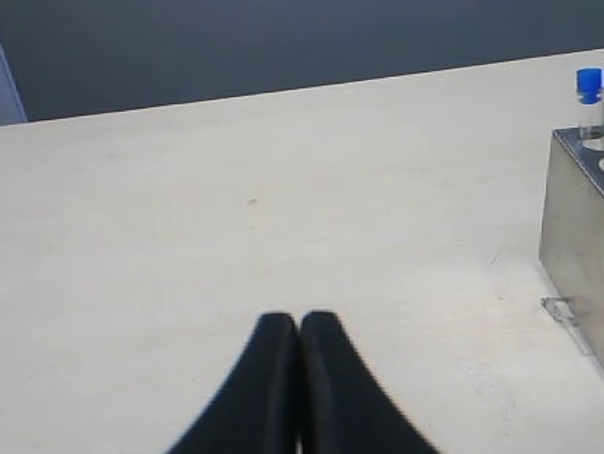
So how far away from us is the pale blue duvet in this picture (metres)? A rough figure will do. Not found
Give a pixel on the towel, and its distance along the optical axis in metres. Not in frame
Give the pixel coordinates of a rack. (596, 254)
